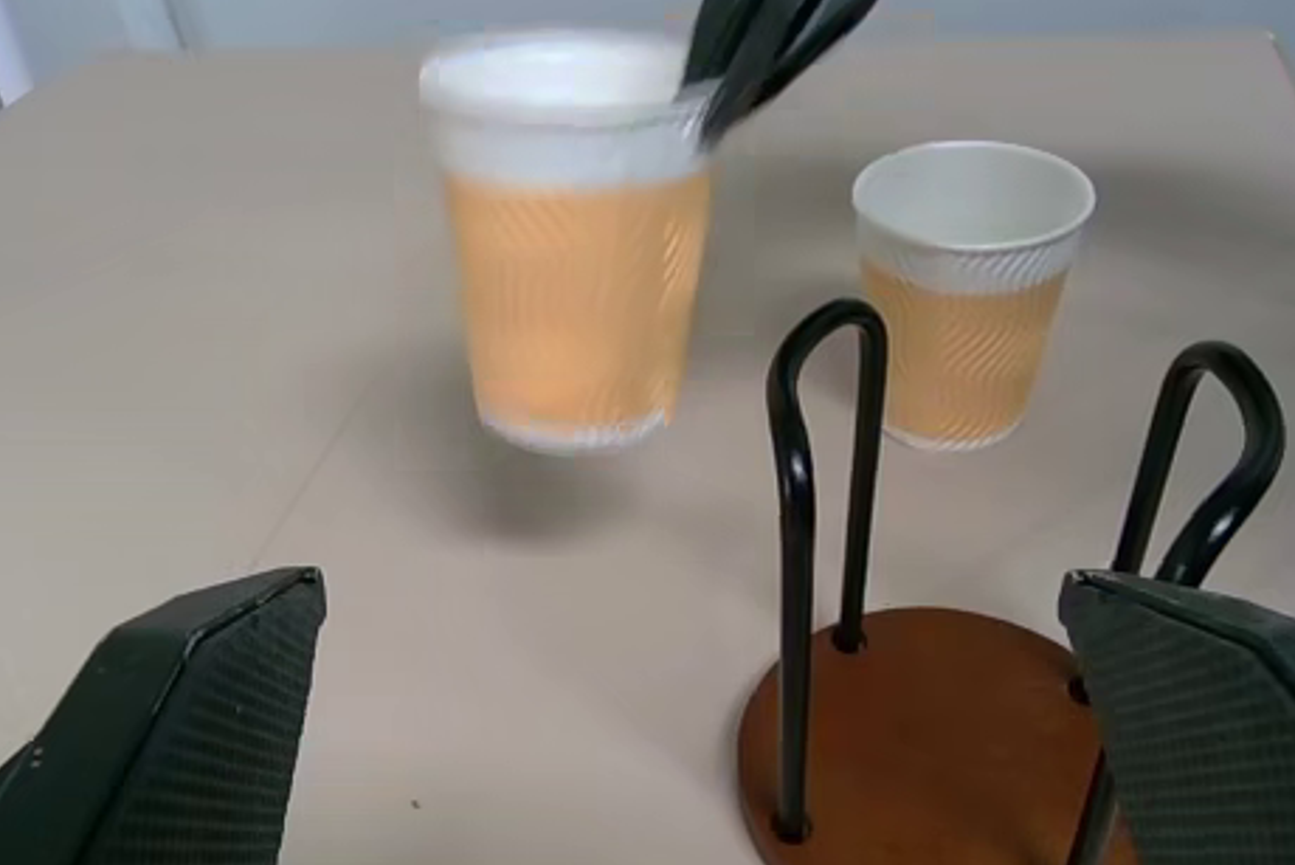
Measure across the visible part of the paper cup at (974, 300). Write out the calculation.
Physical size: about 10.7 cm
Edges: (974, 142), (974, 446)
Size in the image = 446 - 142 = 304 px
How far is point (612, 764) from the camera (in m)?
0.305
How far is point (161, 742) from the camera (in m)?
0.069
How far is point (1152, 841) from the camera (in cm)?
9.1
